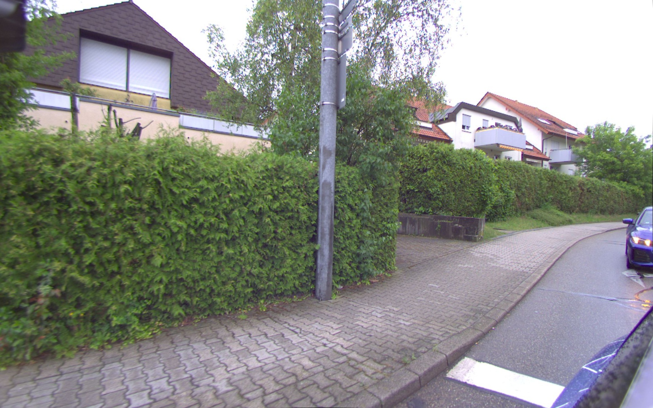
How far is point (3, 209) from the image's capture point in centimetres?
283

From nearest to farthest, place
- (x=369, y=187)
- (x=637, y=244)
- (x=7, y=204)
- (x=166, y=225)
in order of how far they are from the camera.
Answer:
(x=7, y=204) → (x=166, y=225) → (x=369, y=187) → (x=637, y=244)

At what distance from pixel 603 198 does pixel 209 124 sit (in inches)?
1218

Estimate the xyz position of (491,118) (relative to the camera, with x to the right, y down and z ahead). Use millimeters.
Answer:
(15015, -6937, 29859)

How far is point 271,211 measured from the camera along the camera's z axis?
4.37 meters

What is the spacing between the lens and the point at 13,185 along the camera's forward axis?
284 centimetres

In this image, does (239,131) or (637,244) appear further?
(239,131)

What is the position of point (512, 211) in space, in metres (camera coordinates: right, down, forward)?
(10.35, 0.60, 18.33)

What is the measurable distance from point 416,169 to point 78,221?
1193 centimetres

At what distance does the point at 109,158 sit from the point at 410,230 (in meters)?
11.8

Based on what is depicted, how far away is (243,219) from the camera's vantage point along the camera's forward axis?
4.13m

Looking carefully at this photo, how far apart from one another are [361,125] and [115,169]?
4.63 m

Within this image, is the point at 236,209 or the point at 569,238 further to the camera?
the point at 569,238

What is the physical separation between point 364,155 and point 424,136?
2145 cm

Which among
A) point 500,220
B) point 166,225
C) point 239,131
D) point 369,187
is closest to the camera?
point 166,225

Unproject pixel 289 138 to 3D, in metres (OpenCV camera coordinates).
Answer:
(-0.53, -0.97, 5.46)

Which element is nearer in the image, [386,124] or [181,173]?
[181,173]

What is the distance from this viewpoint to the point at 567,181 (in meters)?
23.6

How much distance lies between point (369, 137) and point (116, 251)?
4714 millimetres

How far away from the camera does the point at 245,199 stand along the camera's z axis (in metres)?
4.15

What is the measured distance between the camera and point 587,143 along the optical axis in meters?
40.2

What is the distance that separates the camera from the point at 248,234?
4170 millimetres

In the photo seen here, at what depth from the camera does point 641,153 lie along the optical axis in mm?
31486
